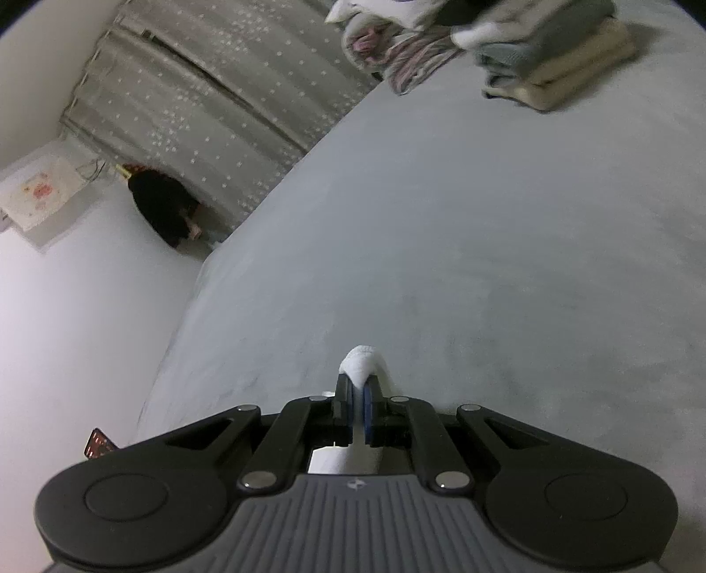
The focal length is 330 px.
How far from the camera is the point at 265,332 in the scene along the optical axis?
1.457ft

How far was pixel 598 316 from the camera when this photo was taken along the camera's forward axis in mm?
125

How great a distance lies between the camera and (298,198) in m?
0.814

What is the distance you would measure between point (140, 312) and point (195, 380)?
178.5 centimetres

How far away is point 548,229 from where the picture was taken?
0.581ft

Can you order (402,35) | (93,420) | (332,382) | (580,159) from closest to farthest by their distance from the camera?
(580,159)
(332,382)
(402,35)
(93,420)

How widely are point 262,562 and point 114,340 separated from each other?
2.273 m

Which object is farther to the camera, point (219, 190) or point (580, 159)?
point (219, 190)

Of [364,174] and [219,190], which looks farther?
[219,190]

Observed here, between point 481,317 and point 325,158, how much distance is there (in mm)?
831

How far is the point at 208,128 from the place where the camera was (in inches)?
82.85

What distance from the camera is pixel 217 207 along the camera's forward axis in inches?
100.29

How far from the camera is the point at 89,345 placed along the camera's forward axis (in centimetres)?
153.1

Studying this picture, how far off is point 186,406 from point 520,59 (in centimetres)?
74.7

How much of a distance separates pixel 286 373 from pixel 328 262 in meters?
0.153

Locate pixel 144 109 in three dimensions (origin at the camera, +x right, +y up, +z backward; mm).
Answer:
(-1712, 1586, -1897)

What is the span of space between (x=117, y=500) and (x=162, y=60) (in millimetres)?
2893

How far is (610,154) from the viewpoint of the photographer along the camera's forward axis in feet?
0.515

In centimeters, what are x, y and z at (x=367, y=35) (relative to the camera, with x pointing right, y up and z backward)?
(3.3, 74.2, -68.0)

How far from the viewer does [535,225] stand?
18.9cm

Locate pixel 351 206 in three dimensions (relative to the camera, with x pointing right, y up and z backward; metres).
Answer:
(-0.007, 0.146, -0.476)

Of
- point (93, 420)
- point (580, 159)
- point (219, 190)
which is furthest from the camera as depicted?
point (219, 190)

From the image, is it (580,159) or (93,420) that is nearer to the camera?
(580,159)
